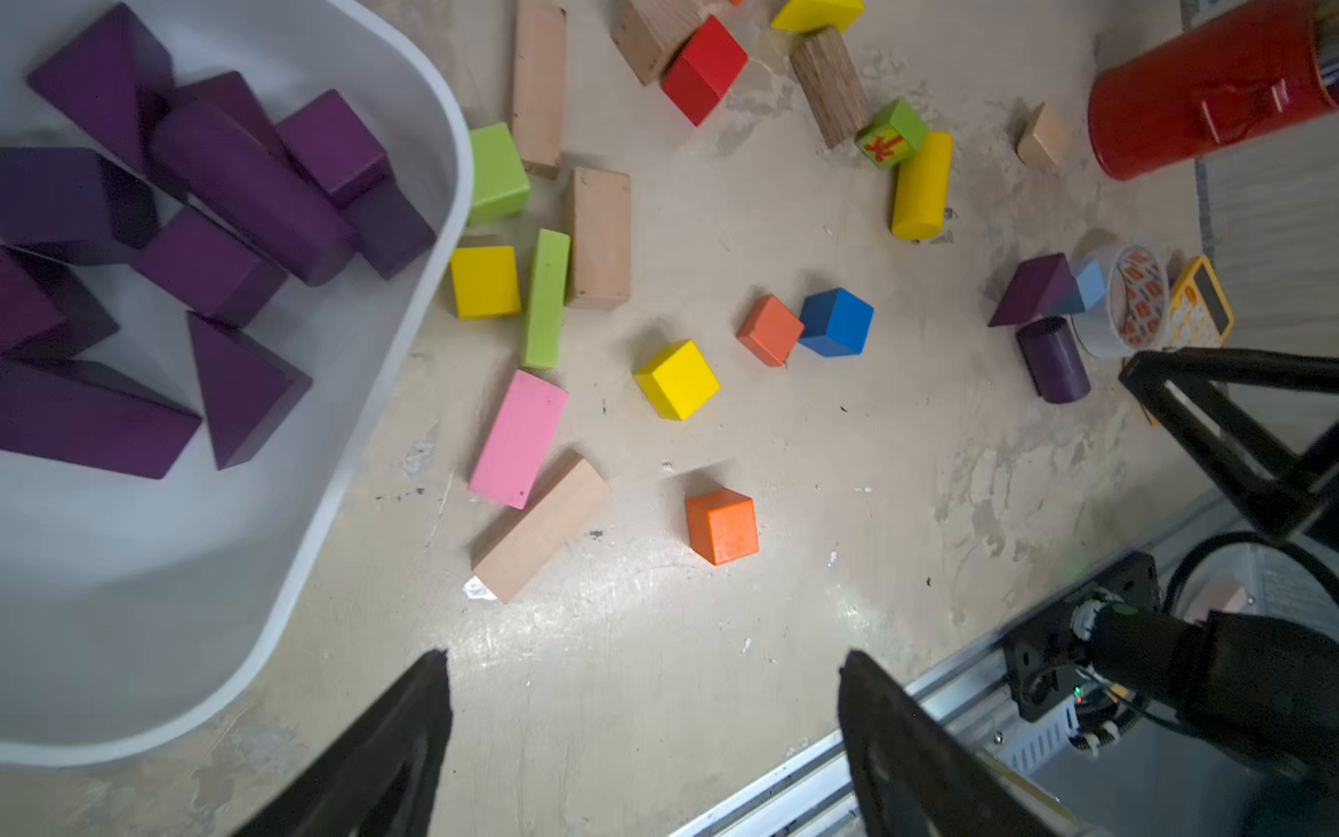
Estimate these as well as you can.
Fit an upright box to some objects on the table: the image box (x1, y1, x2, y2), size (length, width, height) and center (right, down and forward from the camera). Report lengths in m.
yellow block: [635, 340, 721, 421], [0.032, 0.032, 0.029], [0.001, -0.019, 0.254] m
orange cube: [686, 489, 759, 566], [0.032, 0.030, 0.029], [0.027, 0.055, 0.269] m
blue cube: [799, 289, 874, 357], [0.032, 0.031, 0.029], [0.099, -0.053, 0.291] m
wooden block: [791, 27, 870, 148], [0.058, 0.029, 0.016], [0.100, -0.191, 0.290] m

